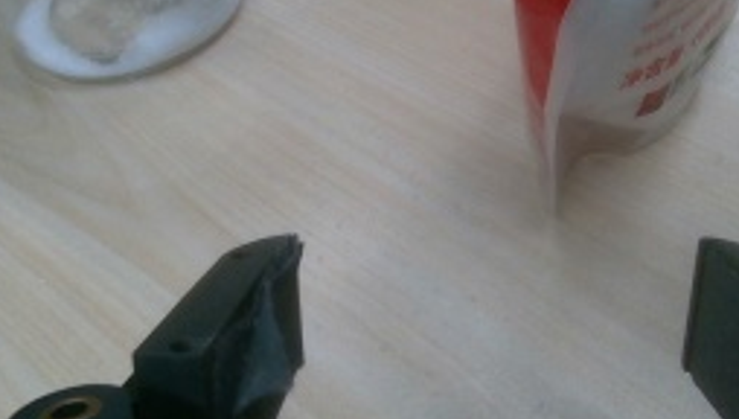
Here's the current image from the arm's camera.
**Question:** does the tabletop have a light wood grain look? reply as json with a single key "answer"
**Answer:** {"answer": "yes"}

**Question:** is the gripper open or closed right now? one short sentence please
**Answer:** the gripper is open, with a wide gap between its jaws.

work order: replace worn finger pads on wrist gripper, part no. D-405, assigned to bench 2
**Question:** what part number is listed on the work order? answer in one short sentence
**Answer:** the part number listed is D-405.

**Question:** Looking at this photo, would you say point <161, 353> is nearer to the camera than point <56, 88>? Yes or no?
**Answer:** yes

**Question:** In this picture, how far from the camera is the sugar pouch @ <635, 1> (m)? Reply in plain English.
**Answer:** The sugar pouch @ <635, 1> sits about 0.114 m away.

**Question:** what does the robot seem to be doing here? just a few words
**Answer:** maybe reaching for something on the table

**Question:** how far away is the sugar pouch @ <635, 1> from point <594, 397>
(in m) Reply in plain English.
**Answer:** Close to 0.080 m.

